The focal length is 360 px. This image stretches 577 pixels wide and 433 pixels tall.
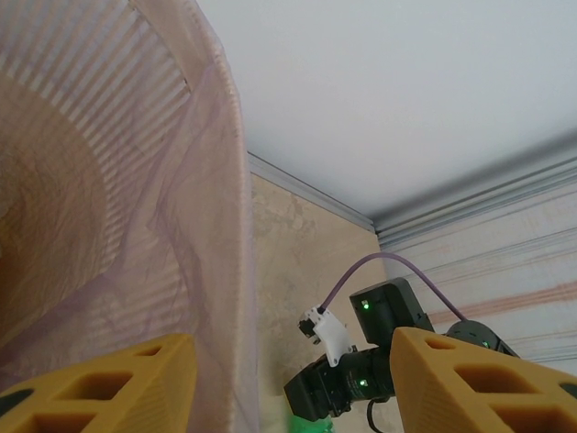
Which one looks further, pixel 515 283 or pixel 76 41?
pixel 515 283

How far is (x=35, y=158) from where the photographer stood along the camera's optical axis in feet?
0.723

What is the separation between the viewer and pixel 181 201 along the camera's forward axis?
0.468 ft

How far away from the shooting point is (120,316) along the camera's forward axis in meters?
0.155

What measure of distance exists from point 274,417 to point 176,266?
434mm

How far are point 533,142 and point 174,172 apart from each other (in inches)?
35.23

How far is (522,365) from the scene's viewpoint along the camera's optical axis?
0.069 meters

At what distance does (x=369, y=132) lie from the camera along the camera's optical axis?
720mm

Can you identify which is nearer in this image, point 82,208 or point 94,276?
point 94,276

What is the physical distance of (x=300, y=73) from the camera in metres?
0.576

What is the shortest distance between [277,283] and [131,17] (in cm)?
48.3

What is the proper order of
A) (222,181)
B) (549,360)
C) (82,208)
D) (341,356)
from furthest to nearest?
(549,360) → (341,356) → (82,208) → (222,181)

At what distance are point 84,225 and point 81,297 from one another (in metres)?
0.047

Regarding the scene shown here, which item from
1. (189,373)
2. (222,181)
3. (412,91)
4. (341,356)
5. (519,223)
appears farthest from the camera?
(519,223)

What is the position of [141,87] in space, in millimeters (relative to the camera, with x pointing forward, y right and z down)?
(171, -71, -62)

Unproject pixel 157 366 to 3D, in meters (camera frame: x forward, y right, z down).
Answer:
(0.072, -0.027, 0.030)

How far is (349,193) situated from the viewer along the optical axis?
93.0cm

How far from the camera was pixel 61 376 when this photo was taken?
0.224 feet

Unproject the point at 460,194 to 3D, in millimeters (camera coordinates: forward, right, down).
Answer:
(898, 435, -54)

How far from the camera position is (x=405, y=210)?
38.97 inches

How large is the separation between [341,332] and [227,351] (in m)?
0.401

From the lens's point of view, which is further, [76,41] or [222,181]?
[76,41]

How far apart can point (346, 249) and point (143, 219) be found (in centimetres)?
68.1
